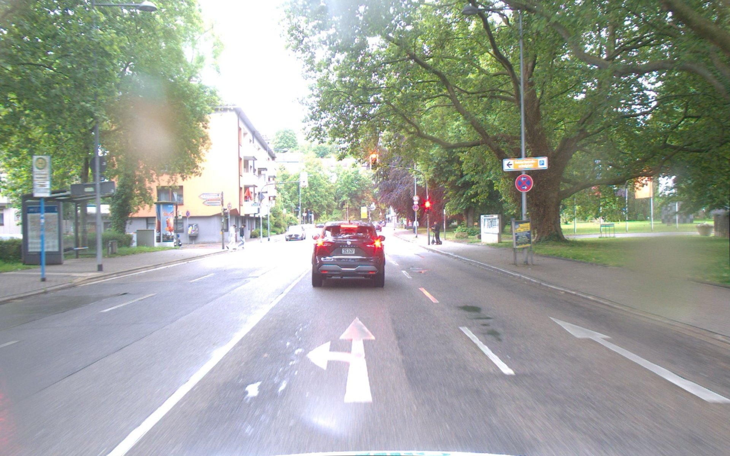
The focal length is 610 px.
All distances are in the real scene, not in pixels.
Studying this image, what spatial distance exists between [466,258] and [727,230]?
23.3 meters

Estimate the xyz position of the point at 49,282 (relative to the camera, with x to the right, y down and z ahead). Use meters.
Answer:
(-9.24, 1.59, 17.62)

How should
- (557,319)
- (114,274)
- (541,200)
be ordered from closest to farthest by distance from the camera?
1. (557,319)
2. (114,274)
3. (541,200)

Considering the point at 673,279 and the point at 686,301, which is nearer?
the point at 686,301

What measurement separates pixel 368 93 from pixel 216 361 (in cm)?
3036

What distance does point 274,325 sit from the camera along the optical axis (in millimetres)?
9476

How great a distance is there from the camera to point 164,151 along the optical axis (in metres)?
32.3

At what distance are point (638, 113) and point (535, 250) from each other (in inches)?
368

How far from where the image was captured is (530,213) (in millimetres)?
32582

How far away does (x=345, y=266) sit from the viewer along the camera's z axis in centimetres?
1448

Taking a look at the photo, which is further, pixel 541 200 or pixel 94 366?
pixel 541 200

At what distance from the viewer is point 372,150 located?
132ft

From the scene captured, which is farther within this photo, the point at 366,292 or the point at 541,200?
the point at 541,200

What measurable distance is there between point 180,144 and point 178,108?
231 inches

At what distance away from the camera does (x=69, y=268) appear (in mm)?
22105

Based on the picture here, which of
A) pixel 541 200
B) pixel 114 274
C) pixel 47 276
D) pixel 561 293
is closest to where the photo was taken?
pixel 561 293

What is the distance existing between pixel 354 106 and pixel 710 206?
21.4 metres

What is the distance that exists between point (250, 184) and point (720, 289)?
53.1 metres

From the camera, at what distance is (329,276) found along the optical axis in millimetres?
14782

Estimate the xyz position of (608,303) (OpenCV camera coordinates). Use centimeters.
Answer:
(469, 150, 1214)

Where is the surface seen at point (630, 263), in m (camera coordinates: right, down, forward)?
(7.82, 1.13, 18.49)

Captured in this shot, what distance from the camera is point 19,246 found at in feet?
88.2

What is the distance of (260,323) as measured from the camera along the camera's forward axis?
9669 millimetres
